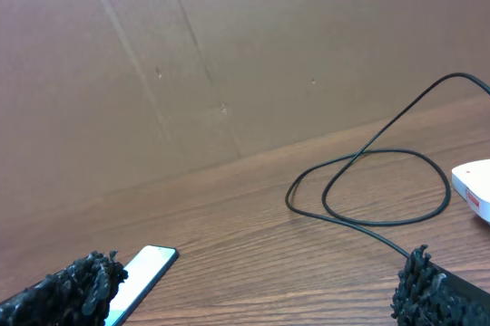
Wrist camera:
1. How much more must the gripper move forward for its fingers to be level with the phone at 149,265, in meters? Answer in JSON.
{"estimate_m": 0.241}
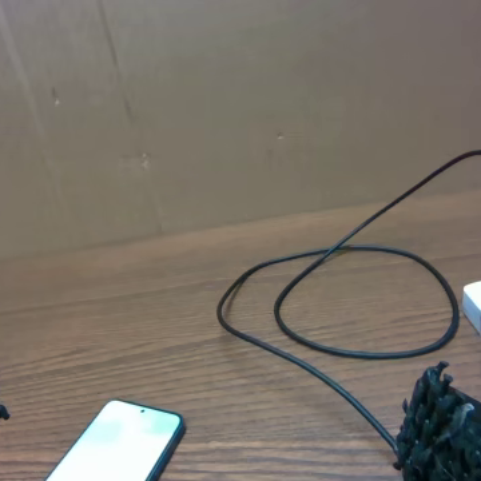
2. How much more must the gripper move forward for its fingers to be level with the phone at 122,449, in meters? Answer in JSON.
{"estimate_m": 0.149}
